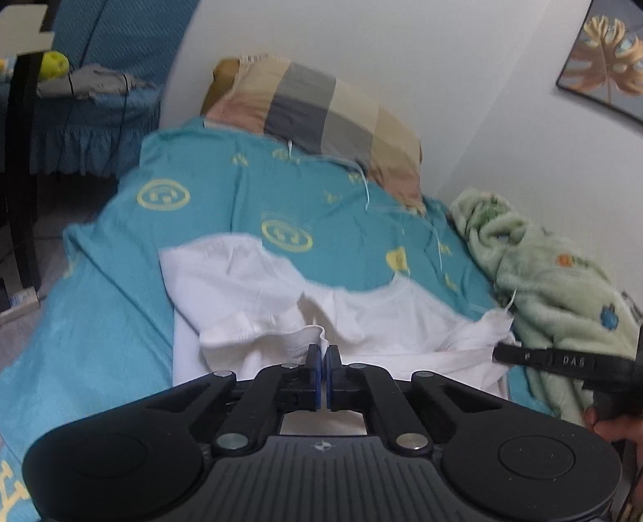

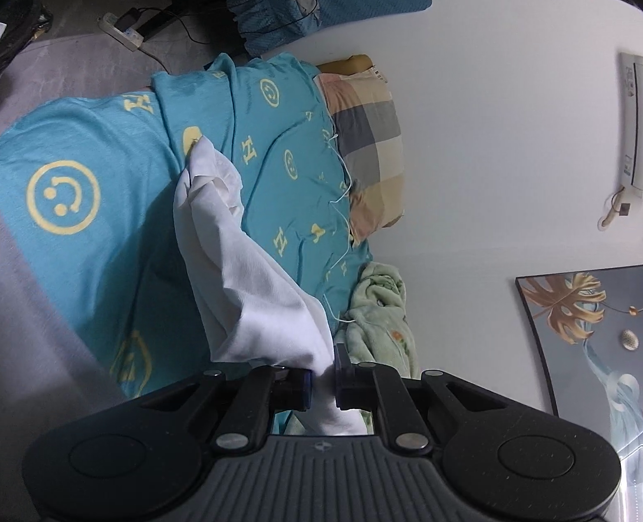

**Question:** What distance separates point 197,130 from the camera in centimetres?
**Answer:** 39.0 cm

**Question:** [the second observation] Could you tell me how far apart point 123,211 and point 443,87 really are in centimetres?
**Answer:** 143.3 cm

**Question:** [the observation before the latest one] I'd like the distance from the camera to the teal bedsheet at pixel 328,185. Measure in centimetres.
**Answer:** 66.3 cm

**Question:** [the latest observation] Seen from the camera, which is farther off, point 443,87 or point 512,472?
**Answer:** Point 443,87

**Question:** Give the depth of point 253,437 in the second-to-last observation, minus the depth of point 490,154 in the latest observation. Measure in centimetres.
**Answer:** -127.3 cm

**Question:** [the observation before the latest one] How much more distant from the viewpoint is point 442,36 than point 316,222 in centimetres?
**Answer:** 46.4 cm

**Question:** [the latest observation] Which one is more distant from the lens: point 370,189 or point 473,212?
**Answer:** Point 473,212

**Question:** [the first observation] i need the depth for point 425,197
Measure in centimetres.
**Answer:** 106.0 cm

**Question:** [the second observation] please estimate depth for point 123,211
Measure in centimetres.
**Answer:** 26.3 cm

